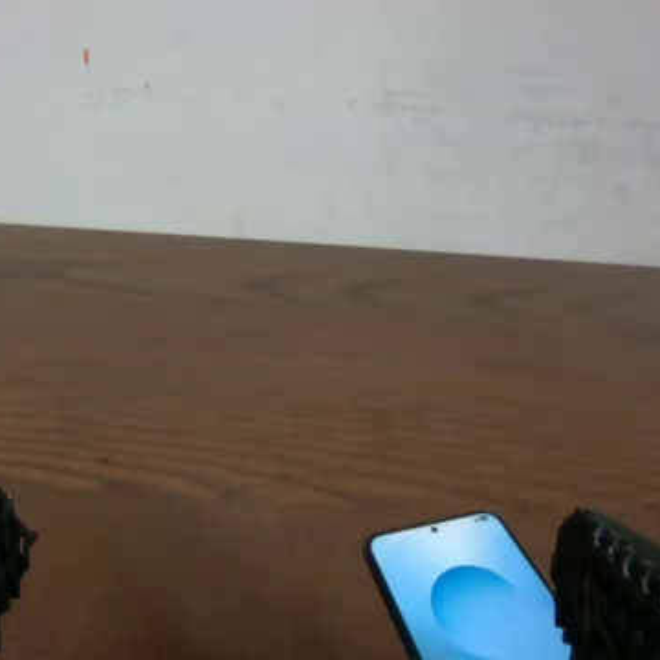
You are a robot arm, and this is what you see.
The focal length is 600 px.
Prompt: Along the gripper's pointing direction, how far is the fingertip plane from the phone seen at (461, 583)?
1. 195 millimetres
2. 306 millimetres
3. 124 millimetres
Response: 3

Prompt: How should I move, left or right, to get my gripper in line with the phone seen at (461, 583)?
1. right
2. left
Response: 1

